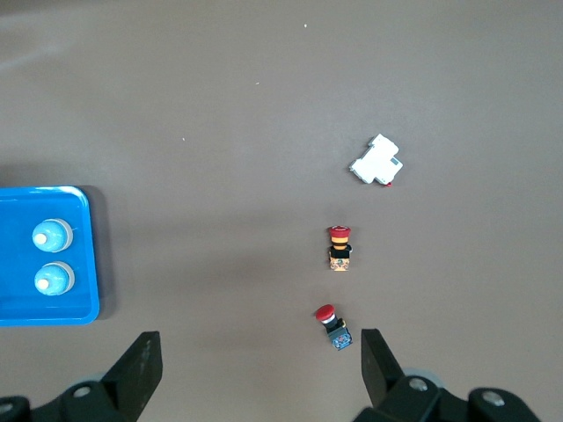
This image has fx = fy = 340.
Query: Let me know whether point [504, 216] is farther from the camera than 450 millimetres. (yes/no)
Result: Yes
Query: what is distance of the tray near [83, 257] to the camera
In mm, please. A rough figure will do. Spell it out.
Result: Six hundred fifty-two millimetres
Query: how far away is point [18, 73] from the camera in this shot
In mm, please. A rough figure will do. Spell it out.
Result: Six hundred twenty millimetres
Query: Depth estimate for point [160, 287], please. In mm, please. A rough figure will do. Spell it out.
Result: Six hundred fifty-eight millimetres
Query: How much distance separates the camera from point [168, 317] in mm? A rough figure will do. Spell it out.
Result: Six hundred sixty-five millimetres
Query: What is the distance between the camera and point [377, 237] in mm? A rough figure will do. Spell it out.
Result: Six hundred twenty-eight millimetres
Query: From this vantage point, how far off is point [336, 207] in mm? A rough figure will do. Spell it out.
Result: Six hundred twenty-five millimetres
